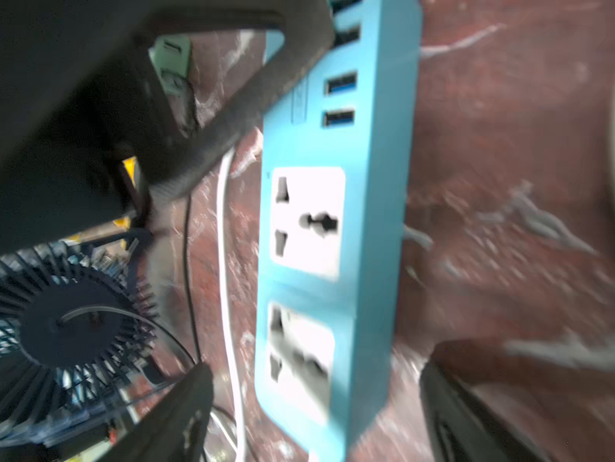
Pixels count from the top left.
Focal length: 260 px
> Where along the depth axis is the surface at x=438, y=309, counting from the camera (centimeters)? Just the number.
9.4
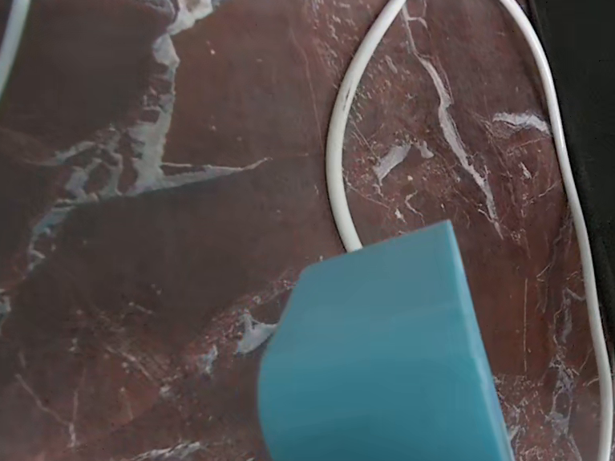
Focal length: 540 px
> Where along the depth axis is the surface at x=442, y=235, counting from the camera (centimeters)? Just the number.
11.5
